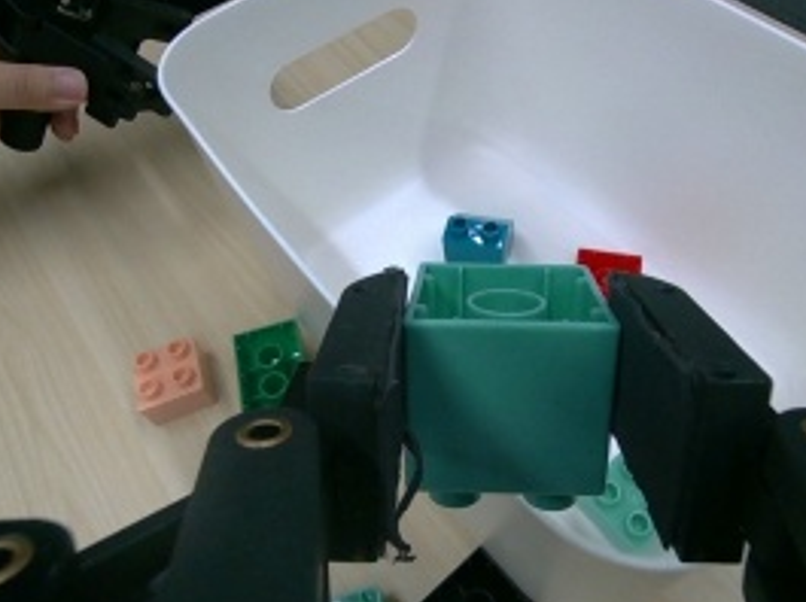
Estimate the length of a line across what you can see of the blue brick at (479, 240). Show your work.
Physical size ≈ 3.2 cm
Endpoints: (445, 236), (509, 244)
Apparent size = √((509 − 445)² + (244 − 236)²) = 64 px
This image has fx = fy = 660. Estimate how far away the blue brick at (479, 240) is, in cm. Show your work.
Distance from the camera = focal length × physical size ÷ apparent size = 660 × 3.2 ÷ 64 = 33.0 cm
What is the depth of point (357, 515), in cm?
7.7
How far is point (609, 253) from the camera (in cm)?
32.8
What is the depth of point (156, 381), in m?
0.31
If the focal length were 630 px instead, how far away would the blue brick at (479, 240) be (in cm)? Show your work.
Distance from the camera = focal length × physical size ÷ apparent size = 630 × 3.2 ÷ 64 = 31.5 cm
